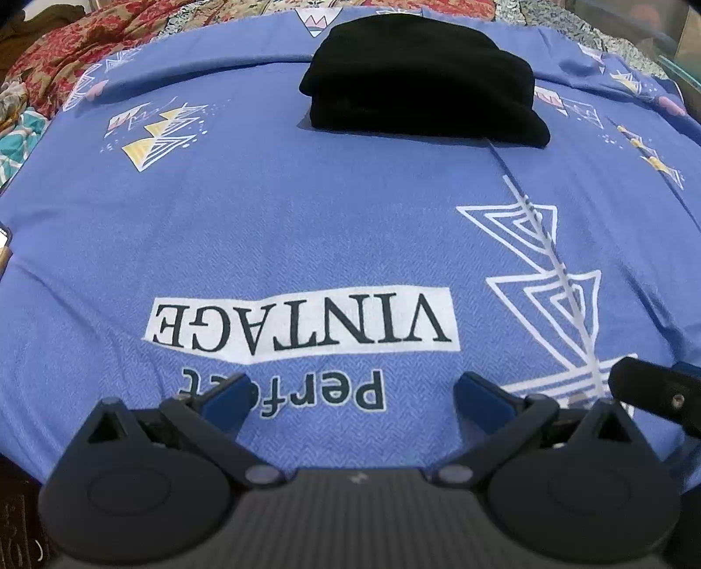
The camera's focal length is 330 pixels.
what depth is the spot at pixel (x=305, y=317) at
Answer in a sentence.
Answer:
In this image, the depth of the spot at pixel (x=305, y=317) is roughly 15.9 centimetres.
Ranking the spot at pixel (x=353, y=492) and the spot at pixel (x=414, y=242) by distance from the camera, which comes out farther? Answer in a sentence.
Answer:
For the spot at pixel (x=353, y=492) versus the spot at pixel (x=414, y=242), the deeper object is the spot at pixel (x=414, y=242).
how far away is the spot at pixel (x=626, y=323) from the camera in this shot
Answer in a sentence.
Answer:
The distance from the camera to the spot at pixel (x=626, y=323) is 14.6 centimetres.
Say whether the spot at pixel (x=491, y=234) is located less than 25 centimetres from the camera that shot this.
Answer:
Yes
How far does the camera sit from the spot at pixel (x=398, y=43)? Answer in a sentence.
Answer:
The depth at the spot at pixel (x=398, y=43) is 22.2 centimetres.
